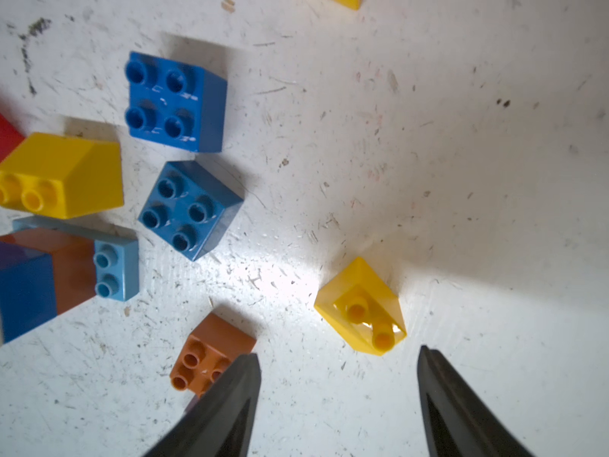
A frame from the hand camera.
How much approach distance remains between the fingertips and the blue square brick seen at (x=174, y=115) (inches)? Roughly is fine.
2 in along the approach axis.
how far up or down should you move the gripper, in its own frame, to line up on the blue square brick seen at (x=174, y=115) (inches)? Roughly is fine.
The up/down move of the end effector in its own frame that lines it up with the blue square brick seen at (x=174, y=115) is 3 in up.
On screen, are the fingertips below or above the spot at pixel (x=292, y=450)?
The fingertips appear above the spot at pixel (x=292, y=450) in the photo.
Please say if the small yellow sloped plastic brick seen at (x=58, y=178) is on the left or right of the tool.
Left, judging by the image.
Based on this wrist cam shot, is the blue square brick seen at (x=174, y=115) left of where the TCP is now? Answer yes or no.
Yes
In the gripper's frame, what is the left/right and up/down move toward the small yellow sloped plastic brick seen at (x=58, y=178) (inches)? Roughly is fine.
To center the small yellow sloped plastic brick seen at (x=58, y=178) on the tool axis, the gripper moves 5 in to the left and 2 in up.
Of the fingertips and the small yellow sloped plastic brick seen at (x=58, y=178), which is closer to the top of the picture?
The small yellow sloped plastic brick seen at (x=58, y=178) is nearer the top of the picture than the fingertips.
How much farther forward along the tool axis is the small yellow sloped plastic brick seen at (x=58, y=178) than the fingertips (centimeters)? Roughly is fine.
The small yellow sloped plastic brick seen at (x=58, y=178) is 4 cm ahead.
